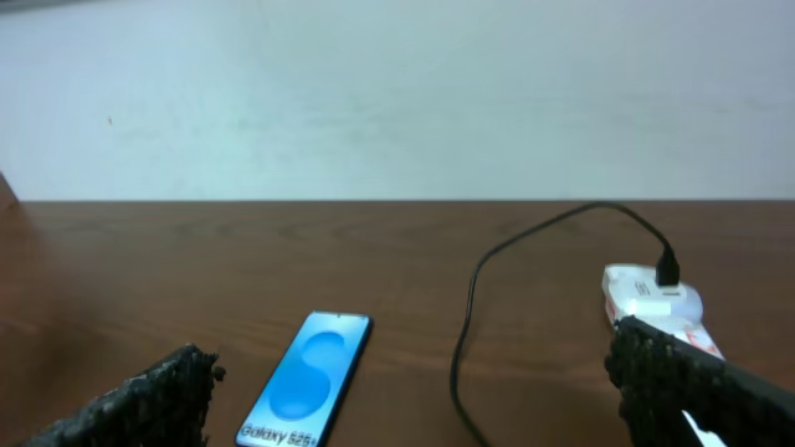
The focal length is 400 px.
Q: Next target the phone located at (288, 421): what gripper-frame move gets the fingertips there?
A: 8.8 cm left, then 21.9 cm down, then 16.2 cm forward
